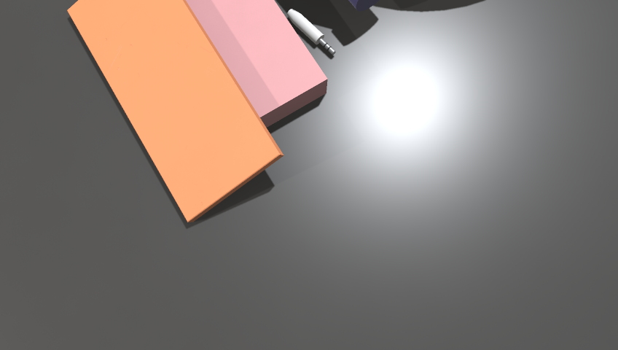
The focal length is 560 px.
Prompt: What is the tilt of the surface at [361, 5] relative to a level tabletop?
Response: 90 deg.

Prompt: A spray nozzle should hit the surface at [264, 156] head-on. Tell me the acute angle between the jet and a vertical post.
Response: 21 deg.

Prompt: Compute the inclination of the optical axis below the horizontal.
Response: 75 deg.

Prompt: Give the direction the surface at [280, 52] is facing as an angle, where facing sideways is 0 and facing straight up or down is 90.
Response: 90 deg.

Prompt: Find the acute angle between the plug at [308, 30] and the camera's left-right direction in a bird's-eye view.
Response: 46 deg.

